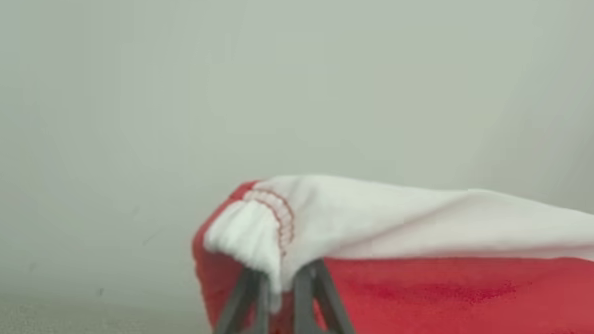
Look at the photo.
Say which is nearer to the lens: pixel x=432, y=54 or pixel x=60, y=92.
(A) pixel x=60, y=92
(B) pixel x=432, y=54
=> A
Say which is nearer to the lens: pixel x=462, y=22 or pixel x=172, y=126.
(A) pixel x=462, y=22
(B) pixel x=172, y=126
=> B
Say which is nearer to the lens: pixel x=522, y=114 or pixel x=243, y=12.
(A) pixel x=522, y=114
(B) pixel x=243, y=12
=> B
